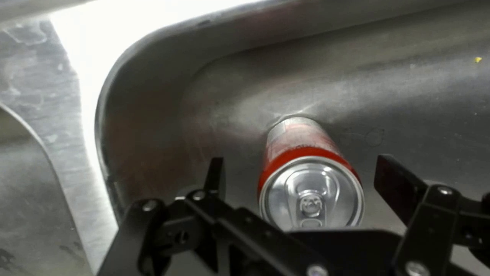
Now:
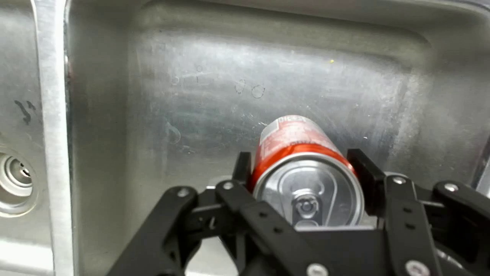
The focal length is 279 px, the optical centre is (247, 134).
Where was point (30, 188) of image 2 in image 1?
out of view
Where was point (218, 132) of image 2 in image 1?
hidden
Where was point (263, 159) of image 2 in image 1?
moved
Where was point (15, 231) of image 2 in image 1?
out of view
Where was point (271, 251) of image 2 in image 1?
on the gripper
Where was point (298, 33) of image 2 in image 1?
[415, 38]
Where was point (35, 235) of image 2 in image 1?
out of view
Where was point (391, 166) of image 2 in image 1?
out of view
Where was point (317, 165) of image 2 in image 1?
moved
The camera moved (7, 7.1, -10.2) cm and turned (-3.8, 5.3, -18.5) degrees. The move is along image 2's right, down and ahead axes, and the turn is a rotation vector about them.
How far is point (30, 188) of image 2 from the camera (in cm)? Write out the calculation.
Match in image 1: out of view, so can't triangulate
Depth by eye ≈ 44.7 cm
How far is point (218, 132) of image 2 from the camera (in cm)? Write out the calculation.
Match in image 1: hidden, so can't triangulate
Depth by eye ≈ 37.1 cm
